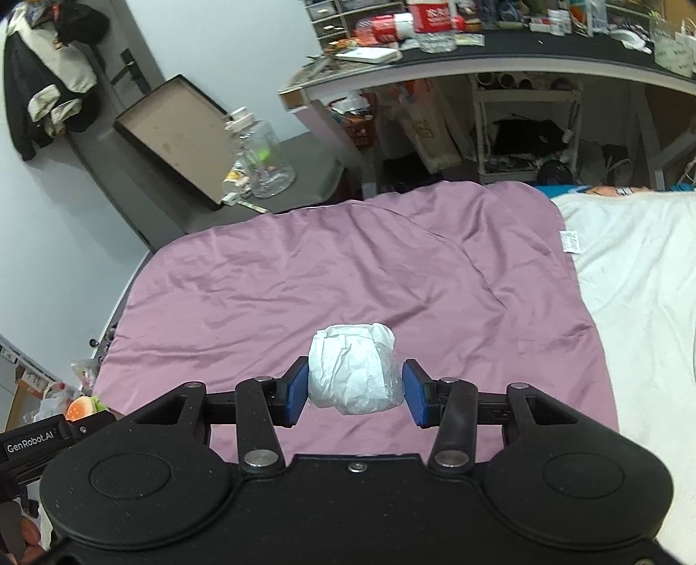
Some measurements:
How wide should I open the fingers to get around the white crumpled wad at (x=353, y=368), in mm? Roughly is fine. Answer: about 36 mm
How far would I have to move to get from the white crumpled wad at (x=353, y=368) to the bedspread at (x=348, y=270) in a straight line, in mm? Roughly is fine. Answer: about 334 mm
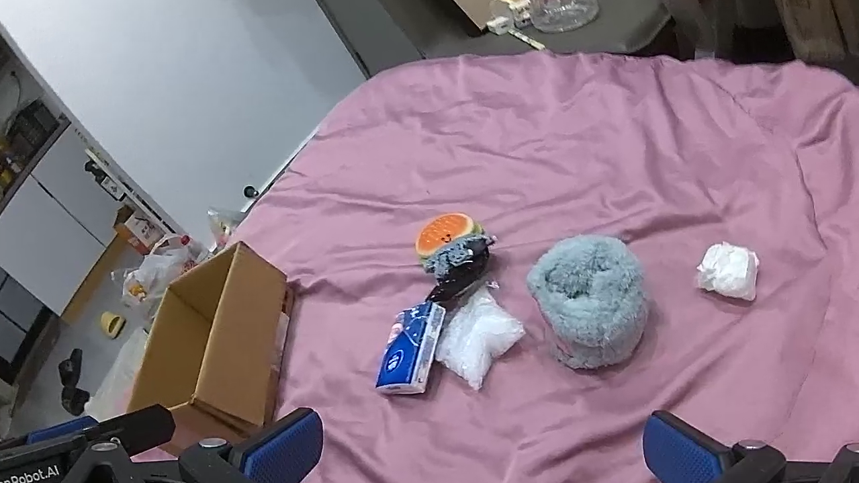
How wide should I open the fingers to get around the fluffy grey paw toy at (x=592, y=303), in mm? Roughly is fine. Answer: about 70 mm
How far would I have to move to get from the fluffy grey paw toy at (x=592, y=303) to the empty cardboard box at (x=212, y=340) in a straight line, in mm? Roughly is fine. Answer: about 332 mm
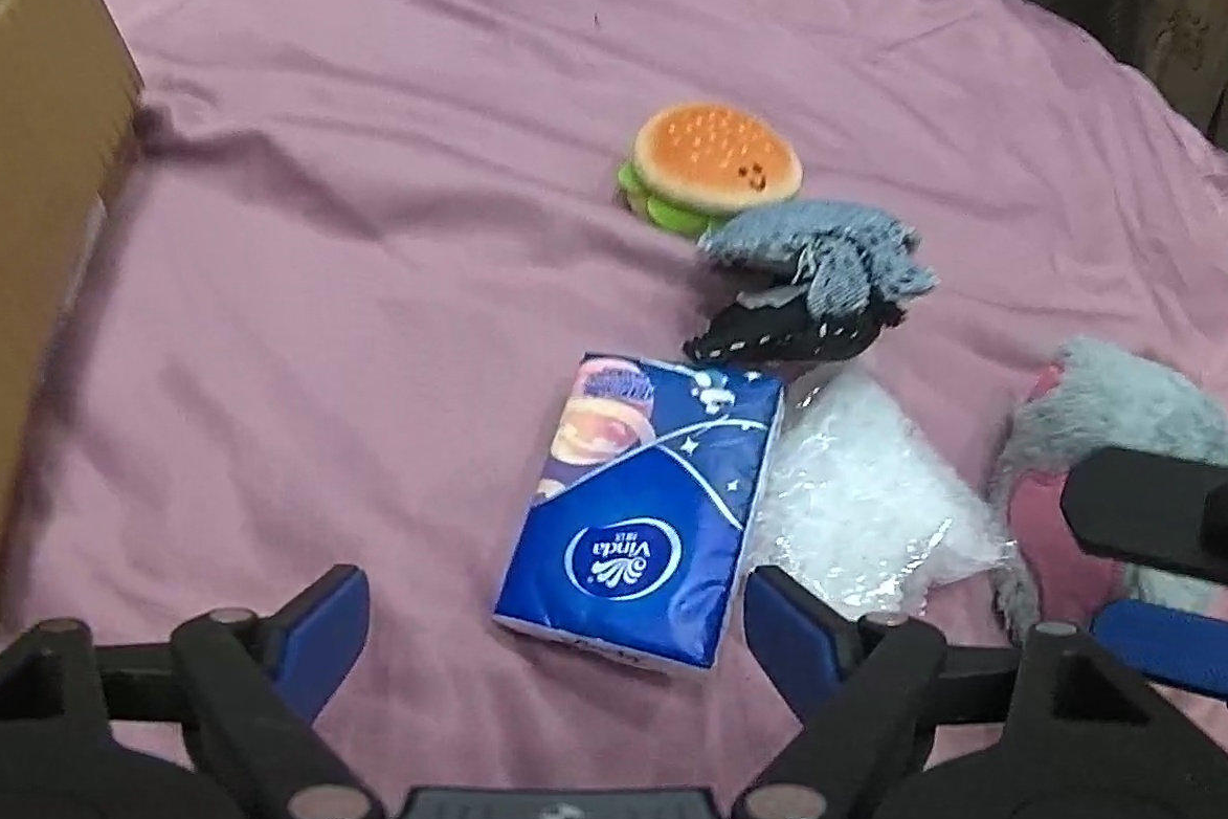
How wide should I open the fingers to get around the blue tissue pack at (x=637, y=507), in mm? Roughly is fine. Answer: about 48 mm
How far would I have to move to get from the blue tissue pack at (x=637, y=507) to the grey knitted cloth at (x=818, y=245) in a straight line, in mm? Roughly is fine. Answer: about 80 mm
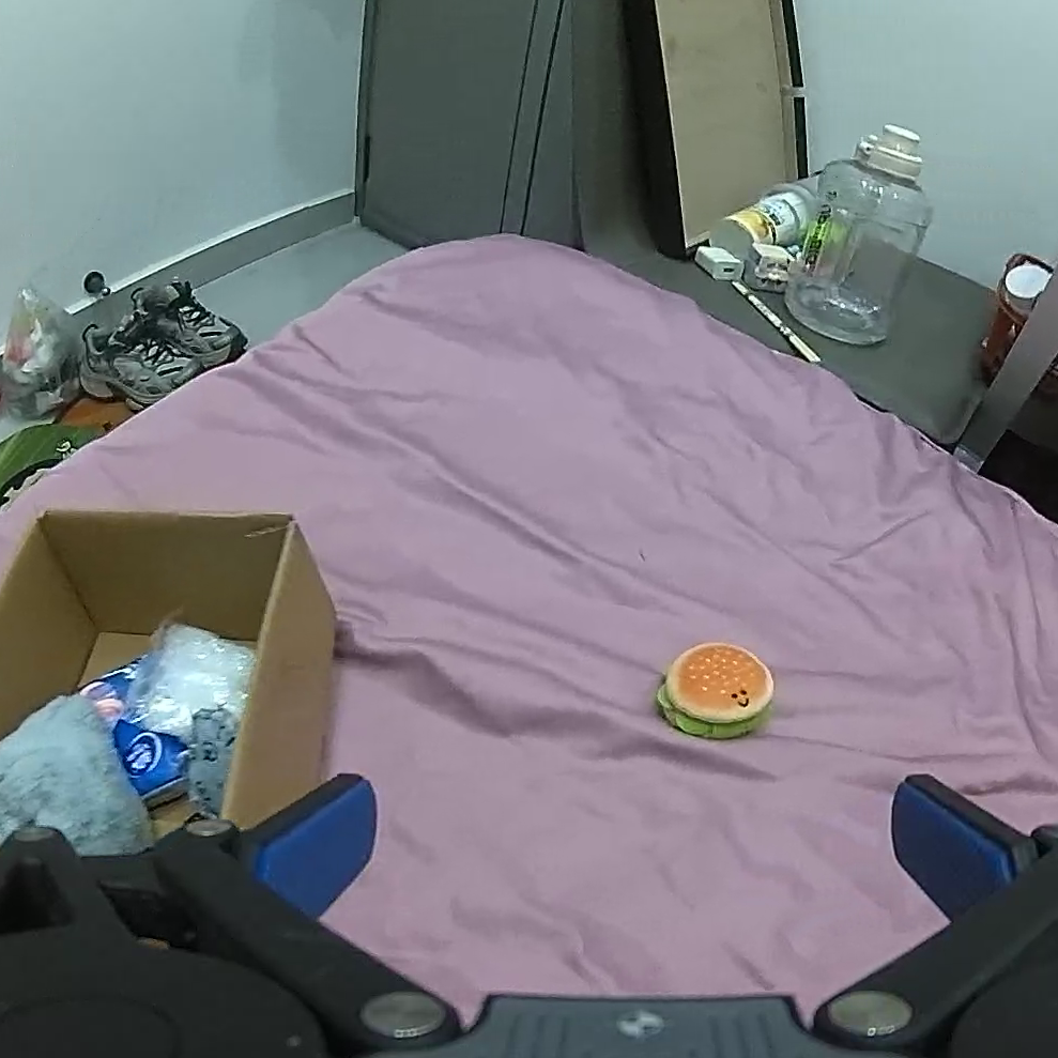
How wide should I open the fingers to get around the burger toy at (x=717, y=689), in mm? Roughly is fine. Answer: about 57 mm
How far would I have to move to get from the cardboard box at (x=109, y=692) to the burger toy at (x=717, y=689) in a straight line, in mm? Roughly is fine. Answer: about 305 mm
